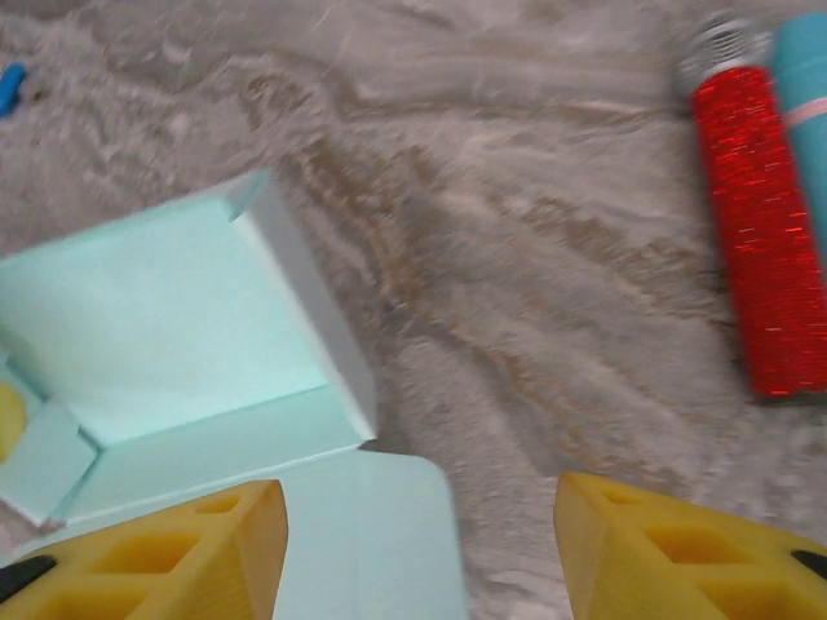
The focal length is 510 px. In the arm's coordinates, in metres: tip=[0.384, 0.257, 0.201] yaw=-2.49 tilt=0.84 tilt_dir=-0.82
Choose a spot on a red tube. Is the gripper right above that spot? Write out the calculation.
Red tube: at (763, 247)
Where the gripper would land: (460, 511)
Gap right in the picture ≈ 0.161 m
Gap up in the picture ≈ 0.120 m
Picture right, in the arm's axes = (cos(yaw), sin(yaw)) = (cos(-2.49), sin(-2.49)) = (-0.795, -0.606)
Picture up, in the arm's axes = (-sin(yaw), cos(yaw)) = (0.606, -0.795)
Move = gap right × picture right + gap up × picture up = 0.161 × (-0.795, -0.606) + 0.120 × (0.606, -0.795) = (-0.055, -0.193) m
Target = tip + move = (0.384, 0.257) + (-0.055, -0.193) = (0.329, 0.064) m
Distance to move = √((-0.055)² + (-0.193)²) = 0.201 m
Lined up (within 0.02 m)? 0.201 ≥ 0.02, so no
